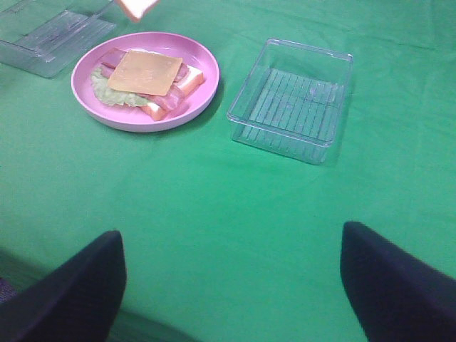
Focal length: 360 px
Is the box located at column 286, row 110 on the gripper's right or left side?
right
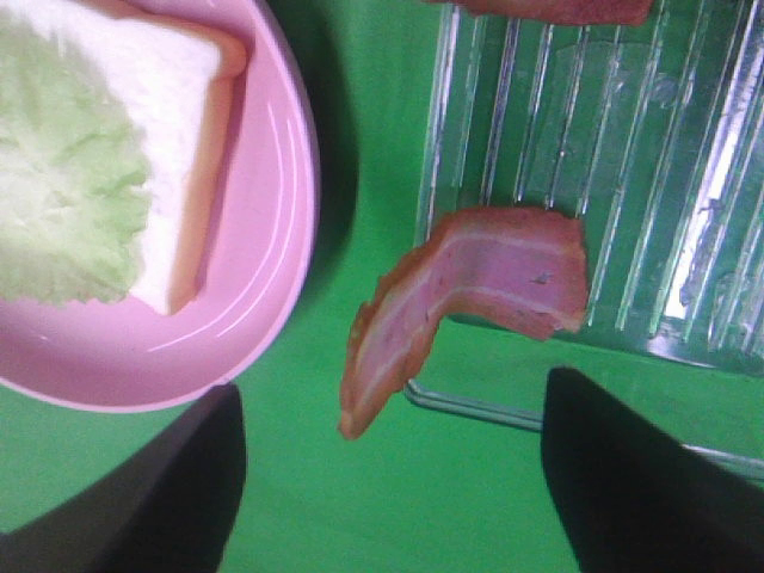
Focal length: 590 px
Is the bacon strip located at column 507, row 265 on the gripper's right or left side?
right
